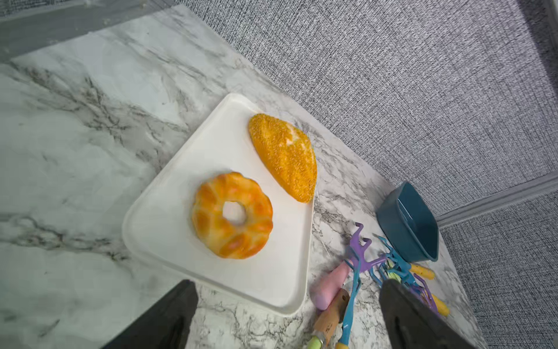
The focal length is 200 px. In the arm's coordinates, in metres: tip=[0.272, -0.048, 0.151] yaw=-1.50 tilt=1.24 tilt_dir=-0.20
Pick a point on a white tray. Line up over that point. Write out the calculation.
White tray: at (266, 279)
Where the gripper would land: (193, 316)
Offset right in the picture ≈ 0.077 m
Offset up in the picture ≈ 0.041 m
Picture right, in the arm's axes = (cos(yaw), sin(yaw)) = (cos(-1.50), sin(-1.50)) = (0.071, -0.997)
Picture up, in the arm's axes = (-sin(yaw), cos(yaw)) = (0.997, 0.071)
Move = offset right · picture right + offset up · picture up = 0.077 · (0.071, -0.997) + 0.041 · (0.997, 0.071) = (0.046, -0.074) m
New position = tip + move = (0.272, -0.048) + (0.046, -0.074) = (0.318, -0.122) m
Distance to move = √(0.046² + (-0.074)²) = 0.087 m
Lined up to begin with (within 0.02 m)? 0.087 ≥ 0.02, so no
